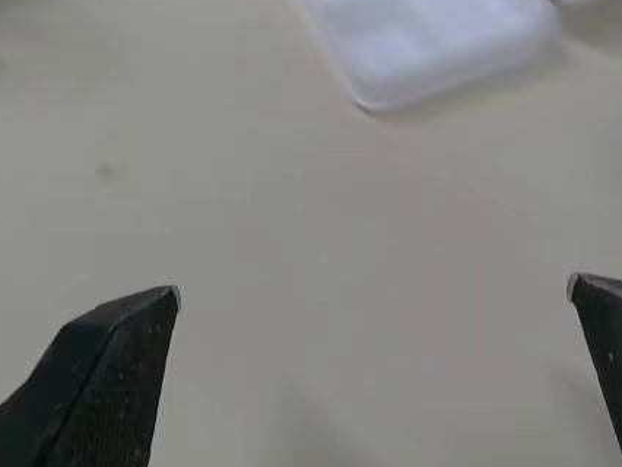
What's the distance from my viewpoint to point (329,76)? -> About 24.5 centimetres
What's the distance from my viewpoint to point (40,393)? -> About 6.4 centimetres
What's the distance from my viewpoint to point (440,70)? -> About 23.7 centimetres
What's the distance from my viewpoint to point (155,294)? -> About 9.7 centimetres
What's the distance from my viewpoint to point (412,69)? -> About 23.9 centimetres
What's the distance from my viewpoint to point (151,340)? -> About 8.9 centimetres
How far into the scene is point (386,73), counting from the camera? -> About 23.9 centimetres
